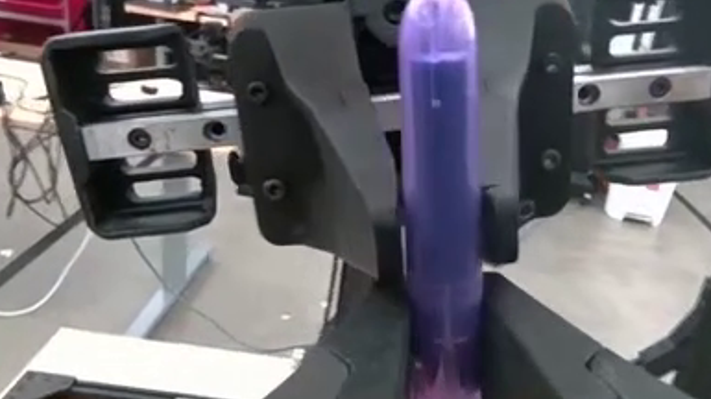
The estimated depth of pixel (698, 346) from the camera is 0.57 m.
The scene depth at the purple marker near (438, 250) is 0.09 m.
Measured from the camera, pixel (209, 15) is 3.76 m away.
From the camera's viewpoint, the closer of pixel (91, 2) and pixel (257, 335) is pixel (257, 335).
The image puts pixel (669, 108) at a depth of 0.18 m.
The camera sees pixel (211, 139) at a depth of 0.16 m.
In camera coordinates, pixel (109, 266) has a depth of 2.59 m.
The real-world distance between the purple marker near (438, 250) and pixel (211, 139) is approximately 0.10 m.
